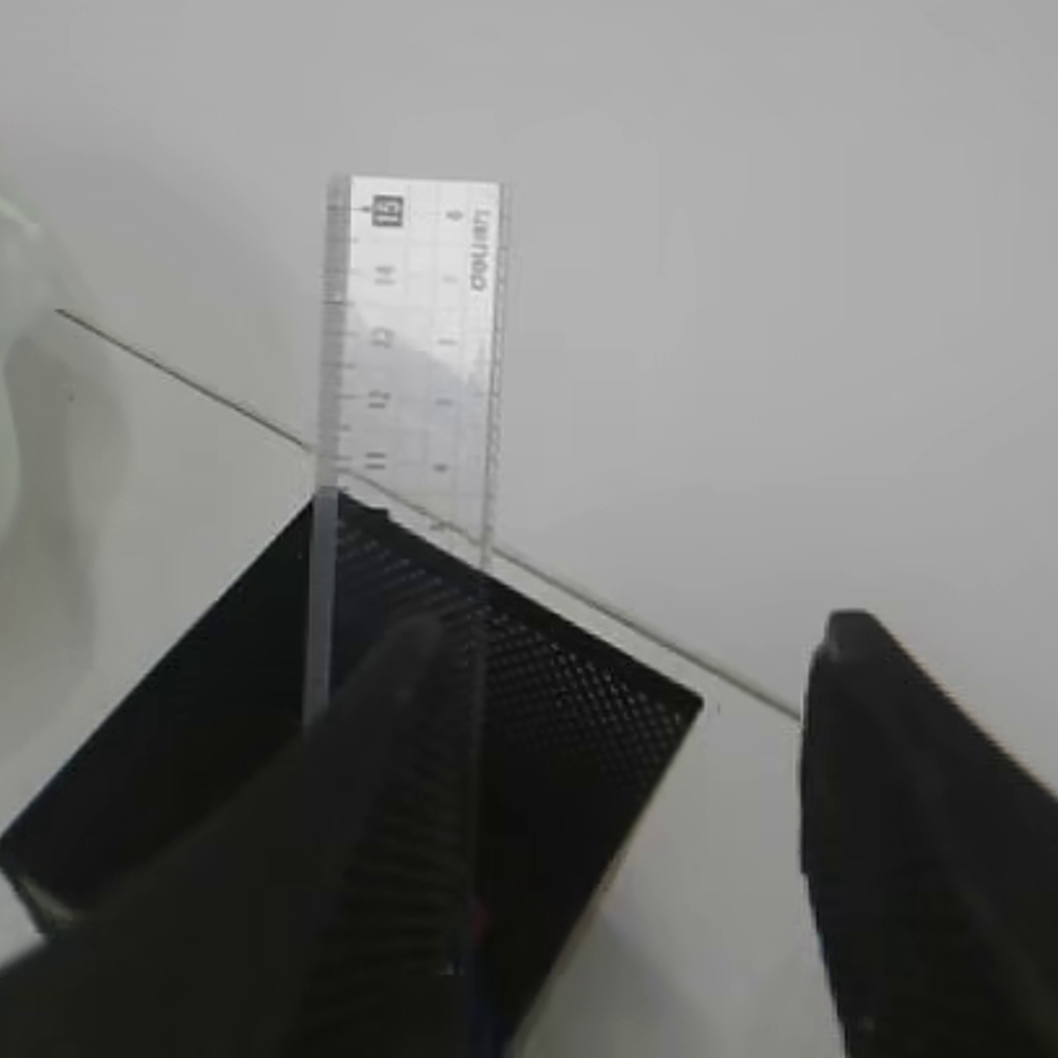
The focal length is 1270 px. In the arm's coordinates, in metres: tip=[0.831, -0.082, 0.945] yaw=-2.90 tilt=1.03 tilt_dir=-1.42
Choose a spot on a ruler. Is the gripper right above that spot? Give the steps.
Ruler: pixel (417, 245)
Going straight down, the gripper lands at: (526, 874)
Error right in the picture ≈ -0.025 m
Error up in the picture ≈ 0.086 m
Picture right, in the arm's axes = (cos(yaw), sin(yaw)) = (cos(-2.90), sin(-2.90)) = (-0.971, -0.239)
Picture up, in the arm's axes = (-sin(yaw), cos(yaw)) = (0.239, -0.971)
Move = error right * picture right + error up * picture up = -0.025 * (-0.971, -0.239) + 0.086 * (0.239, -0.971) = (0.045, -0.078) m
New position = tip + move = (0.831, -0.082) + (0.045, -0.078) = (0.876, -0.160) m
Distance to move = sqrt(0.045^2 + (-0.078)^2) = 0.090 m
Lined up (within 0.02 m)? 0.090 >= 0.02, so no
